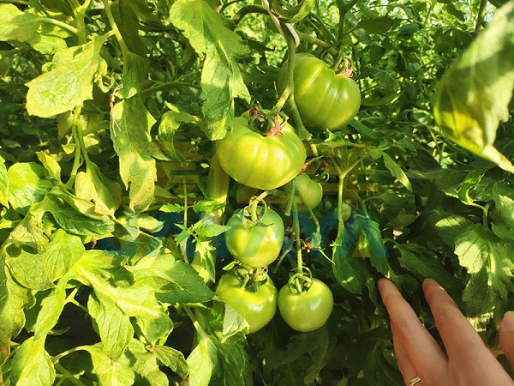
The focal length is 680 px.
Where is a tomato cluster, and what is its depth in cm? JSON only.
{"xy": [272, 170], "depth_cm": 59.1}
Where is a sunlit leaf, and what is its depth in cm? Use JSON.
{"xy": [65, 80], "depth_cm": 56.1}
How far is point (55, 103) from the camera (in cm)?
55.5
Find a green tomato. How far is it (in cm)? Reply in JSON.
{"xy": [260, 155], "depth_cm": 58.6}
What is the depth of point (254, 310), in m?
0.68
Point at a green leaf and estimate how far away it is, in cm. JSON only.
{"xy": [134, 150], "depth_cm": 59.6}
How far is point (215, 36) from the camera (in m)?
0.56
